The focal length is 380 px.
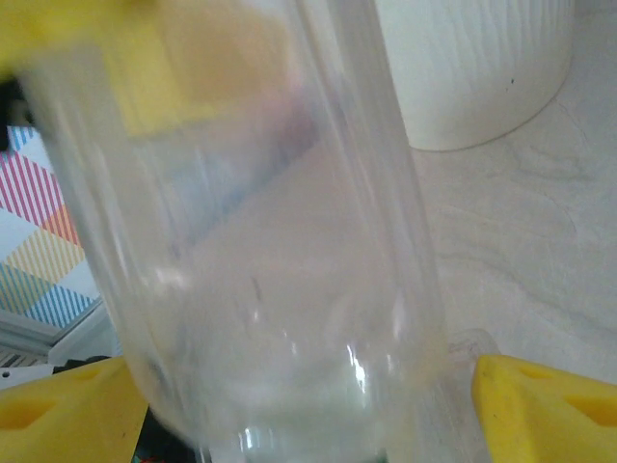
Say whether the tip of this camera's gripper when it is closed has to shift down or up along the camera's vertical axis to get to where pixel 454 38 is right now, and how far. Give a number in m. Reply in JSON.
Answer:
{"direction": "up", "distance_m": 0.196}

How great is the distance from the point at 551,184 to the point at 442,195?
0.331 feet

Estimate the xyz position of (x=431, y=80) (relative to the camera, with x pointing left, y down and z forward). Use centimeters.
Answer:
(-11.9, -14.2, 35.1)

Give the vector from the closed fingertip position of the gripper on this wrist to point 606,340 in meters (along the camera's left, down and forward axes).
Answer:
(-0.220, 0.044, 0.182)

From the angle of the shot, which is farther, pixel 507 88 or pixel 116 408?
pixel 507 88

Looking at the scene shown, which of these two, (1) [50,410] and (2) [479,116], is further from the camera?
(2) [479,116]

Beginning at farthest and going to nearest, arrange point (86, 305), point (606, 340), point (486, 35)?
1. point (86, 305)
2. point (486, 35)
3. point (606, 340)

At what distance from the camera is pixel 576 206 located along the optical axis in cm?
33.3

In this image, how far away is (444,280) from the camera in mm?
363

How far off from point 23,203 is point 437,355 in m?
0.576

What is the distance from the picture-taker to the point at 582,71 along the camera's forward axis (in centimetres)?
39.8

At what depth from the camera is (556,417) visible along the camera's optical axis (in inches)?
2.49

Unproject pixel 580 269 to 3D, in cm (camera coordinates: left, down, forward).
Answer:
(-22.6, 3.0, 30.6)

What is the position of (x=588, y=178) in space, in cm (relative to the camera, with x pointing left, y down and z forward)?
(-25.8, -4.9, 34.0)

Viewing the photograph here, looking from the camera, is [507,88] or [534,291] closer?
[534,291]

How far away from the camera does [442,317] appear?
1.132 ft

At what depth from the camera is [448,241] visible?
15.01 inches

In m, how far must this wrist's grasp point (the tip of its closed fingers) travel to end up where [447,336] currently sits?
0.279

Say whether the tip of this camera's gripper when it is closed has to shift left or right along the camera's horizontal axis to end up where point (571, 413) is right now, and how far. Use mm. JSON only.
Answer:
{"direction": "right", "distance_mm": 43}

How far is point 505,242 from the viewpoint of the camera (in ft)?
1.150

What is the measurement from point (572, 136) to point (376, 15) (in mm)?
228

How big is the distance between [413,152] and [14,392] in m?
0.456

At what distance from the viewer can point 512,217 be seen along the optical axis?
358 mm

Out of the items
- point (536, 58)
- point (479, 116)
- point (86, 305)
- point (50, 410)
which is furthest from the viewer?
point (86, 305)

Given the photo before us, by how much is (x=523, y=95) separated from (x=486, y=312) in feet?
0.712

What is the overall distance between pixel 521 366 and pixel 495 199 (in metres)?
0.335

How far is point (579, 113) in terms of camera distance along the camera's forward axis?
1.232ft
